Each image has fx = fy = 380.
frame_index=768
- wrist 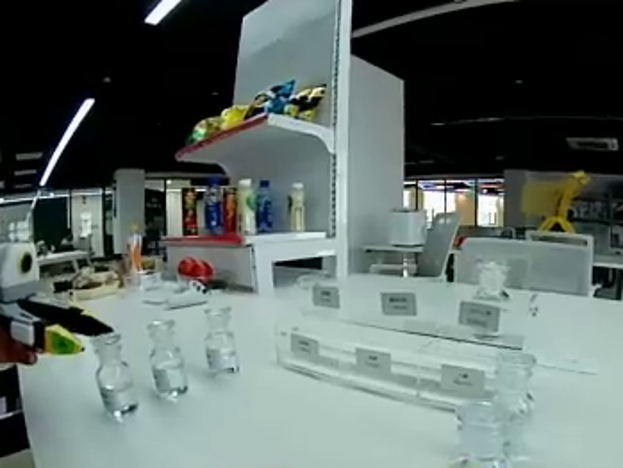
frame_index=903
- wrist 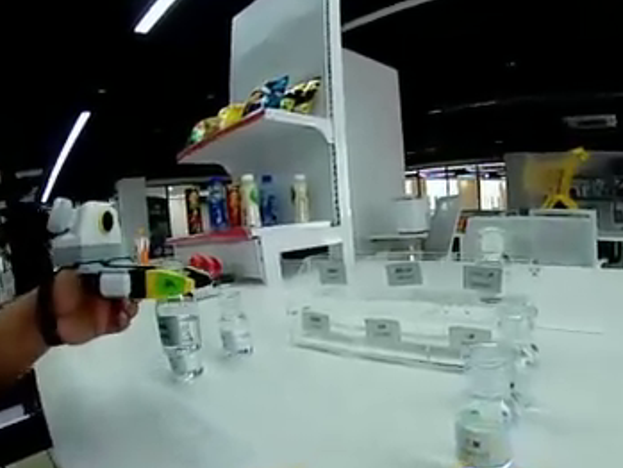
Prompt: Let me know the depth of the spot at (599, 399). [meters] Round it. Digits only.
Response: 0.25

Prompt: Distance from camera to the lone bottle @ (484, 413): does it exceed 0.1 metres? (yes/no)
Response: yes

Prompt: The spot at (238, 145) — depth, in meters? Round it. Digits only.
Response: 1.43

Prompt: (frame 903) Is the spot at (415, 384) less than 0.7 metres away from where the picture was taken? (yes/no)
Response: yes

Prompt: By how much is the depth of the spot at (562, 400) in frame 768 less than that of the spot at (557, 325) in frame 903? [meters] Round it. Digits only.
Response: 0.13

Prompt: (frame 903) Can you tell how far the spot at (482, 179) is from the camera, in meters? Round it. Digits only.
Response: 5.28

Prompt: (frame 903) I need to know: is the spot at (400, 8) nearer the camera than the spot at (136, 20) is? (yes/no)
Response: no

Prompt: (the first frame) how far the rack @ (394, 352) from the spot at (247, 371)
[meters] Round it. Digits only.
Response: 0.22

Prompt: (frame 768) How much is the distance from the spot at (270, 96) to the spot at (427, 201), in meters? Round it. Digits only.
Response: 4.88

